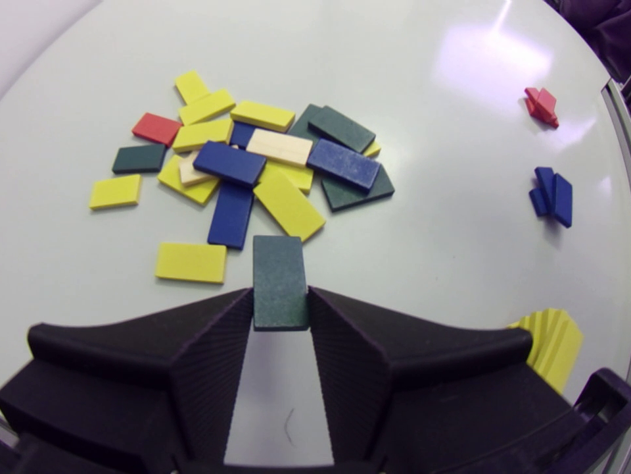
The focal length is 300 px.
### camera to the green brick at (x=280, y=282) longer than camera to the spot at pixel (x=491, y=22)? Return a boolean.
false

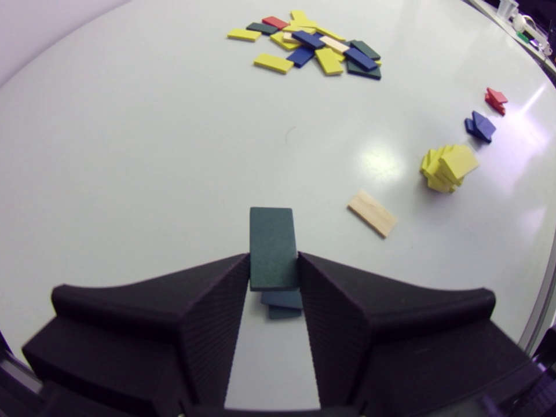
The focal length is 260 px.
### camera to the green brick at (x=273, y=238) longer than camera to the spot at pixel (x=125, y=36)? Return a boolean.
false

